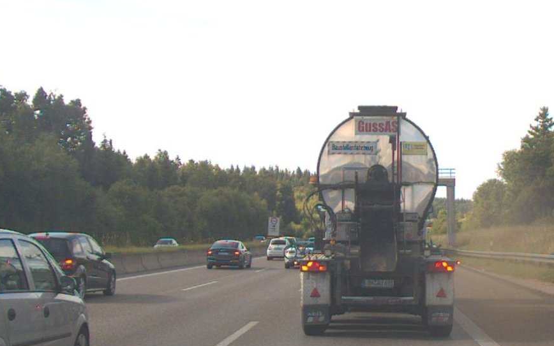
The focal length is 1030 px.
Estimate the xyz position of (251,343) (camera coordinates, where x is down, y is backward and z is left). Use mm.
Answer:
(2387, -15100, 366)

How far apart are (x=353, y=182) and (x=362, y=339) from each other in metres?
2.46

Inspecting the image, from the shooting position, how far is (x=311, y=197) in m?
16.4

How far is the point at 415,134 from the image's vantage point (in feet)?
54.3

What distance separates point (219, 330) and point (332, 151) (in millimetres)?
3445

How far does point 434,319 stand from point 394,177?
7.63 feet

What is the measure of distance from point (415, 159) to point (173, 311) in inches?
300

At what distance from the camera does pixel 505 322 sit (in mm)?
18602

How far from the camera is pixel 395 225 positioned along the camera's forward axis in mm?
16304

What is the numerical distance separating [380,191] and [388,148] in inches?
26.2

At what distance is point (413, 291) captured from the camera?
52.1 ft

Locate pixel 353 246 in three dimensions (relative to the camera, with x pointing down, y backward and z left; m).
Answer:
(1.10, -16.25, -1.21)

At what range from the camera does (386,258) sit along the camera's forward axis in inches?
623

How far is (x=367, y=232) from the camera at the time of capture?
53.3 feet

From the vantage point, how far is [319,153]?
53.7ft

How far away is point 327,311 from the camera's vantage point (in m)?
15.8

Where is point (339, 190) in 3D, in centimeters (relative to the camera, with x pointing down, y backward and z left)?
(27, -1658, -101)
